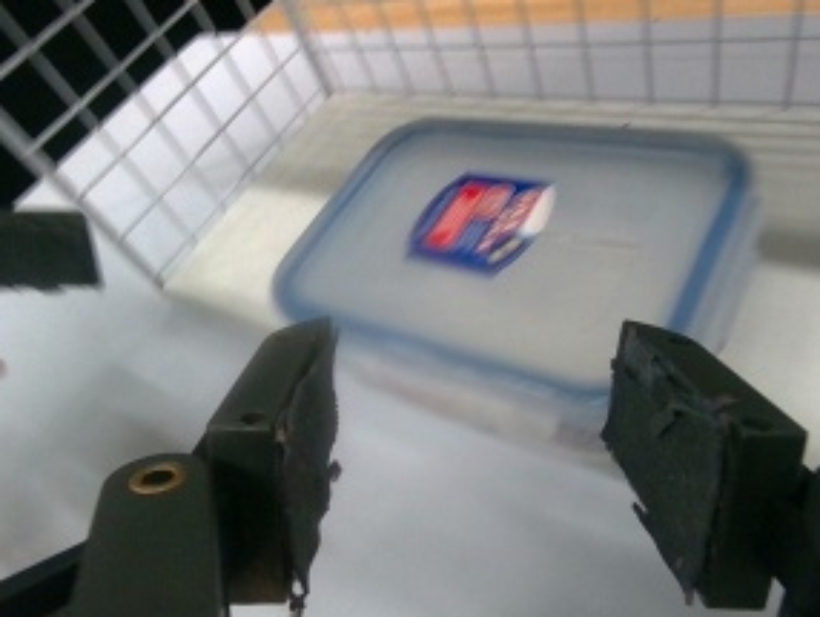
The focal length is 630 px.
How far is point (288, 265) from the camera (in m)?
0.196
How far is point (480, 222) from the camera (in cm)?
17.6
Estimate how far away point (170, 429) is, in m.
0.265
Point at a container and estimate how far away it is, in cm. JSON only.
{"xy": [523, 256], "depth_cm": 16.3}
